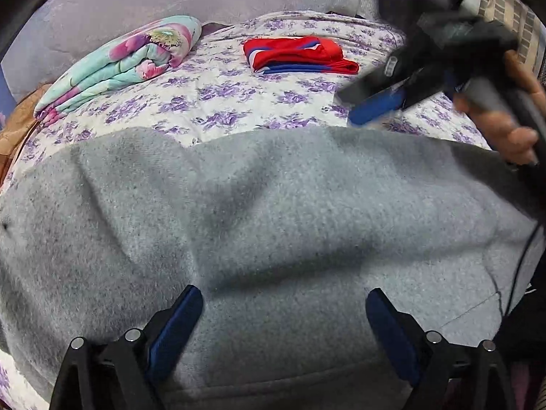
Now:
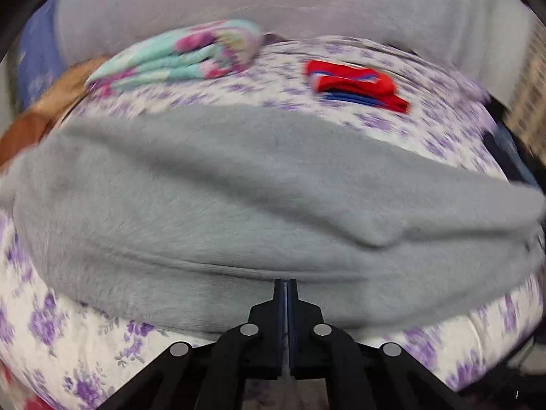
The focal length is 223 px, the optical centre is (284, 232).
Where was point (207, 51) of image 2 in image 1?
[141, 52]
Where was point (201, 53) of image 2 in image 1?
[136, 57]
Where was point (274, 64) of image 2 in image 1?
[214, 52]
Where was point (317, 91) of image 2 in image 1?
[256, 67]
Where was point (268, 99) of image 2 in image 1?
[204, 86]
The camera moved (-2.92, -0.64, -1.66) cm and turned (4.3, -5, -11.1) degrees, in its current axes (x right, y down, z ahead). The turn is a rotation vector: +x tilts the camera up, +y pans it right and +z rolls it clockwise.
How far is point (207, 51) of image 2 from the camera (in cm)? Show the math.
Same point in image 1: (141, 52)
Lens distortion: too large to triangulate
Estimated depth ≈ 33.4 cm
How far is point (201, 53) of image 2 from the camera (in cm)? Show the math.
Same point in image 1: (136, 57)
Lens distortion: too large to triangulate
Estimated depth ≈ 33.7 cm
